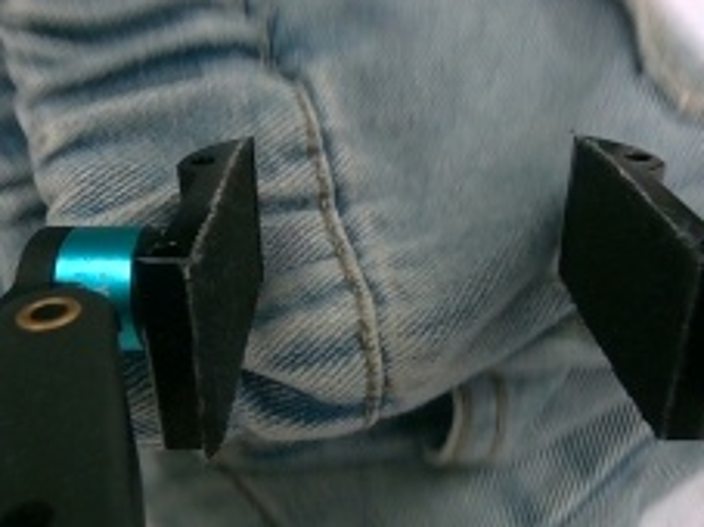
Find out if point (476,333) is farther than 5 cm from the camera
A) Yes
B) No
A
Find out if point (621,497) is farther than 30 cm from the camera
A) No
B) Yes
A
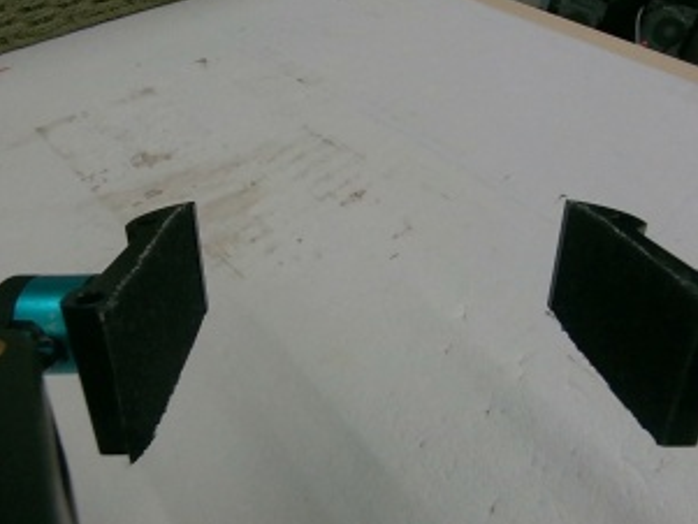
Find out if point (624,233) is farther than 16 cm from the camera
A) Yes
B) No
B
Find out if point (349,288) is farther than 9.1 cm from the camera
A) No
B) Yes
B
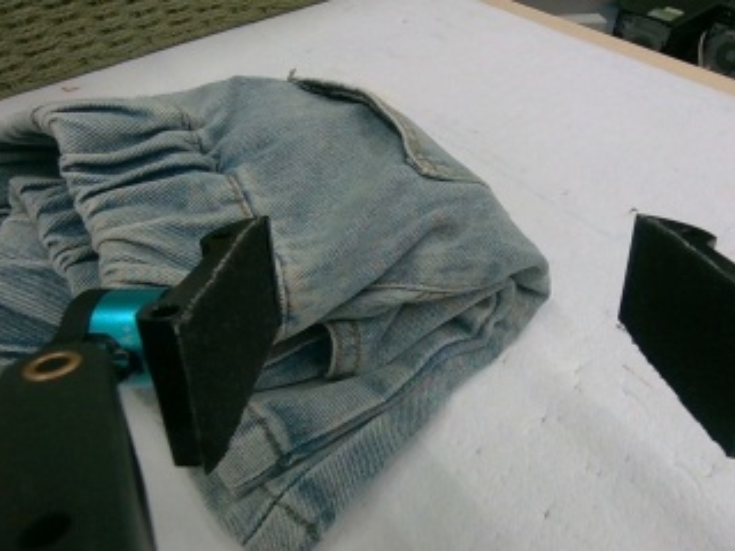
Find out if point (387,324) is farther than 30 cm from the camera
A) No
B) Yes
A
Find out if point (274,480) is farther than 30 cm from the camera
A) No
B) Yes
A
